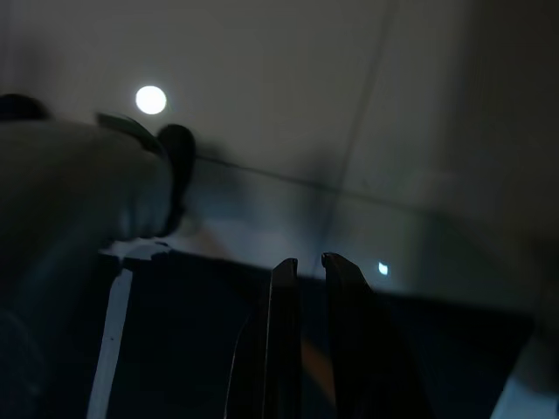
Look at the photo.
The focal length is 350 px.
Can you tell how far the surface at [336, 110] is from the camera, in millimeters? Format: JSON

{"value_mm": 613}

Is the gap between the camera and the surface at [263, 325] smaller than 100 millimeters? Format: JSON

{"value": true}

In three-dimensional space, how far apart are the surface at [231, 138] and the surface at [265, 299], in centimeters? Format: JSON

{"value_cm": 54.4}

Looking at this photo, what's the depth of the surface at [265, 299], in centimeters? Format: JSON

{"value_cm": 8.0}

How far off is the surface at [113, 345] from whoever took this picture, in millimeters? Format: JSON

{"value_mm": 646}

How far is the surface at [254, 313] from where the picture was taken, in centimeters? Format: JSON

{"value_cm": 7.9}

